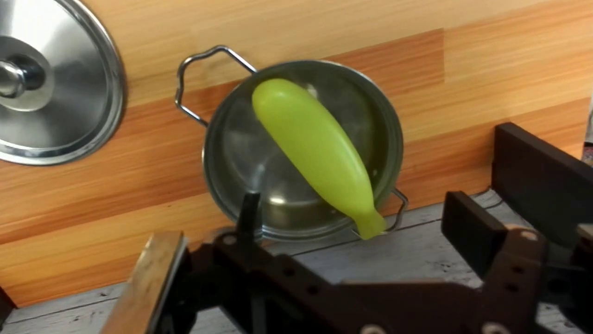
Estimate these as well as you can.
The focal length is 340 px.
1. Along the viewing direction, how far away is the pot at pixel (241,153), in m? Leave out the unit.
0.192
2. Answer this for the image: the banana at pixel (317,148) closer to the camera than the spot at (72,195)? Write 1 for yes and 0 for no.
1
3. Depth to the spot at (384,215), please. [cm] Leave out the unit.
22.3
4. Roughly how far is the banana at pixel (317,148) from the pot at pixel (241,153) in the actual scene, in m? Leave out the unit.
0.048
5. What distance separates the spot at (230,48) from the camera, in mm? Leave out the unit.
173
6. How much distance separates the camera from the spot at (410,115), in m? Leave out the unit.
0.197
